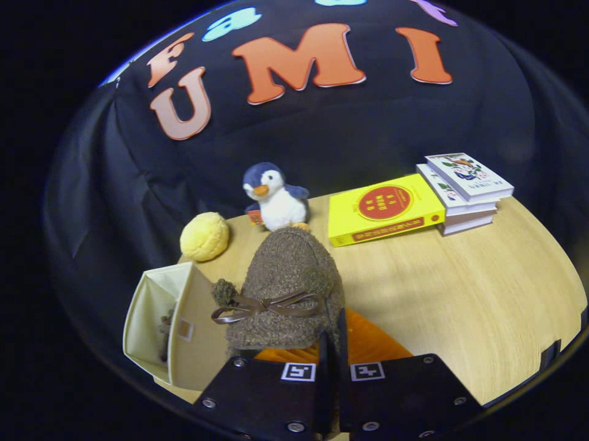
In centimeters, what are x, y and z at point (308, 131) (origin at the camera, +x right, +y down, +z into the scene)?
(3.1, -32.2, 57.7)

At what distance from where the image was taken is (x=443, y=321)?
0.216 m

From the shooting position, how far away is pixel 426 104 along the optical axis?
0.413 m

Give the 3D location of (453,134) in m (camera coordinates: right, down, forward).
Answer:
(0.499, -0.343, 0.448)

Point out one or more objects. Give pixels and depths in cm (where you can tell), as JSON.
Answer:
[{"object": "open cream storage box", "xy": [165, 318]}, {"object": "ribbon bow", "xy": [267, 305], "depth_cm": 12.1}, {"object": "pale wooden table", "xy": [477, 293], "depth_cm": 21.7}]

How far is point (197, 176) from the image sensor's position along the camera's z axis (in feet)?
2.694

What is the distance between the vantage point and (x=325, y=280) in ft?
0.464

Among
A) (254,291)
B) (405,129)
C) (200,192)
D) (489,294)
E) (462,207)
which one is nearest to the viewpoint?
(254,291)

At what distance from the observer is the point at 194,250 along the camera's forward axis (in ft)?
1.758

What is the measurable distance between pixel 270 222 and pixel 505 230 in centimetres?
60.2

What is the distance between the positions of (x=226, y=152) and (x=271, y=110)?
0.823 feet

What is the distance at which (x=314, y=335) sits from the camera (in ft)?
0.319

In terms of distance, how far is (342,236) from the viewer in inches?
16.93

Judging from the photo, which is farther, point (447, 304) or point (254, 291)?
point (447, 304)

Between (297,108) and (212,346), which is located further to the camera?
(297,108)

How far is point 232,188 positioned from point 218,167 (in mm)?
122

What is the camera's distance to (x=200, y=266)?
1.906ft

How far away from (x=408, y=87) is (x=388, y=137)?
0.209m
